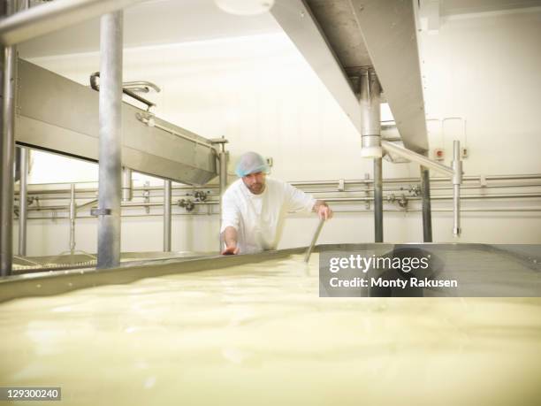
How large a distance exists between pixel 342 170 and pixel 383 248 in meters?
1.80

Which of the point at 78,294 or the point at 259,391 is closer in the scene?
the point at 259,391

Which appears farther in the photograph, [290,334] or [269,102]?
[269,102]

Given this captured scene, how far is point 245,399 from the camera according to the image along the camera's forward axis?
49cm

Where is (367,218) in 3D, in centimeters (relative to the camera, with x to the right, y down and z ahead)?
(85, 13, 413)

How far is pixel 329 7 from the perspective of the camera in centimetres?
140

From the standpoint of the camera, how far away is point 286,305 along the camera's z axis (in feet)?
3.41

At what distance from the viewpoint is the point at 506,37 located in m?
3.89

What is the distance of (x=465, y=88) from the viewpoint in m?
3.96

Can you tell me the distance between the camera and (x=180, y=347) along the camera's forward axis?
699 millimetres

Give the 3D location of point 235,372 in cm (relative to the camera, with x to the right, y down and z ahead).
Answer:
(-4, 21, 58)

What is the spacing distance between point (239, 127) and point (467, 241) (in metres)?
2.23

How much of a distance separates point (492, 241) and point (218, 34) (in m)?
3.04

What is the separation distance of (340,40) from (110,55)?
2.85 feet

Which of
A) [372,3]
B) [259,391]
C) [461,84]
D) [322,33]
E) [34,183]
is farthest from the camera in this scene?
[34,183]

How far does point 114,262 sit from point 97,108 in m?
1.02

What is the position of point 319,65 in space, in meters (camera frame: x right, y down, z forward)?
(0.18, -0.50, 1.70)

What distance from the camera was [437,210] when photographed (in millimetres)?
3957

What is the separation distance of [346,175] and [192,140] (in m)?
1.40

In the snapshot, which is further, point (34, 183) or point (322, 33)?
point (34, 183)

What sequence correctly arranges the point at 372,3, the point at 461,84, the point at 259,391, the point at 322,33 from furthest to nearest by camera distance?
the point at 461,84
the point at 322,33
the point at 372,3
the point at 259,391

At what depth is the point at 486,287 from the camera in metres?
1.26

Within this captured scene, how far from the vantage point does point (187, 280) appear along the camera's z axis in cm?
150
